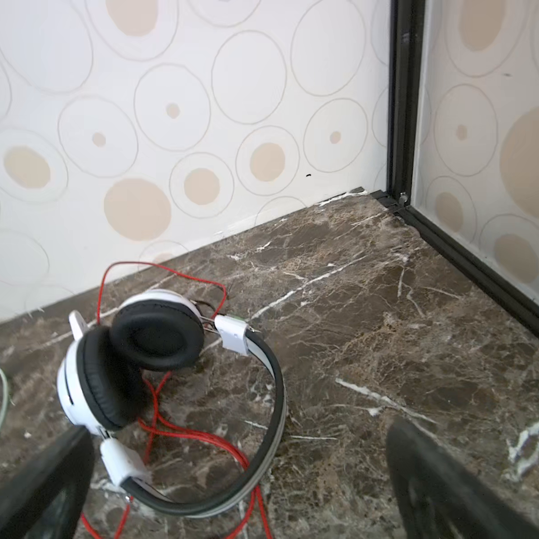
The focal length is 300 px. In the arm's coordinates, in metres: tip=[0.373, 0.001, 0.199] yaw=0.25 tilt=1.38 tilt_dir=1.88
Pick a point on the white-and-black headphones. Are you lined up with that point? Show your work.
White-and-black headphones: at (153, 335)
Spot straight below the gripper: below the image
Offset right in the image ≈ -0.133 m
Offset up in the image ≈ 0.171 m
Image right, in the arm's axes = (cos(yaw), sin(yaw)) = (cos(0.25), sin(0.25)) = (0.969, 0.247)
Image up, in the arm's axes = (-sin(yaw), cos(yaw)) = (-0.247, 0.969)
Move = offset right × image right + offset up × image up = -0.133 × (0.969, 0.247) + 0.171 × (-0.247, 0.969) = (-0.171, 0.133) m
Target = tip + move = (0.373, 0.001) + (-0.171, 0.133) = (0.202, 0.134) m
Length of the move = √((-0.171)² + 0.133²) = 0.217 m
Lined up (within 0.02 m)? 0.217 ≥ 0.02, so no
